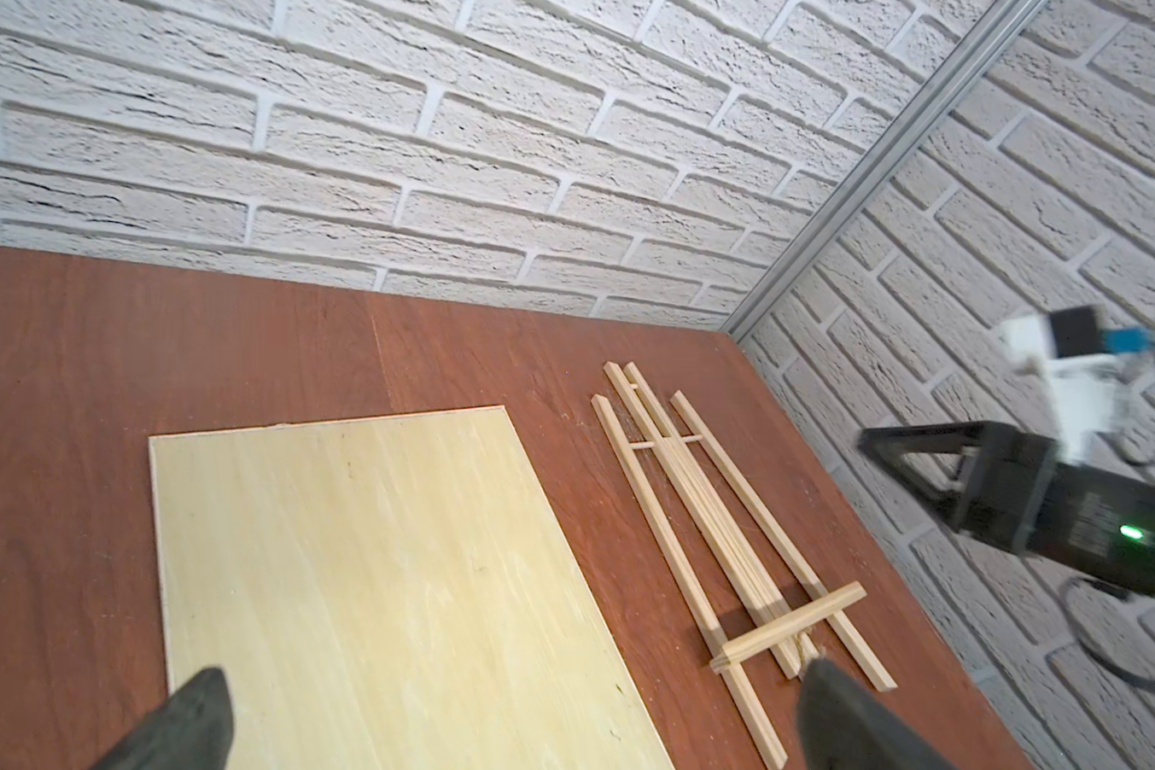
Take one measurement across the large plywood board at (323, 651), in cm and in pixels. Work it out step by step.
Physical size ~ 30.1 cm
Edges: (168, 665), (605, 627)
Size in pixels = sqrt((605 - 168)**2 + (665 - 627)**2) = 439 px
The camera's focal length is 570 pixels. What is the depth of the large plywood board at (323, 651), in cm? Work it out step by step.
Distance from the camera = focal length * physical size / size in pixels = 570 * 30.1 / 439 = 39.1 cm
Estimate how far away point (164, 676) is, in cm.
32.4
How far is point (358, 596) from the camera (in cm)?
39.7
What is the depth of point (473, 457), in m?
0.520
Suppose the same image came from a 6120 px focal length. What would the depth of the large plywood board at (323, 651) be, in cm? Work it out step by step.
Distance from the camera = focal length * physical size / size in pixels = 6120 * 30.1 / 439 = 419.6 cm
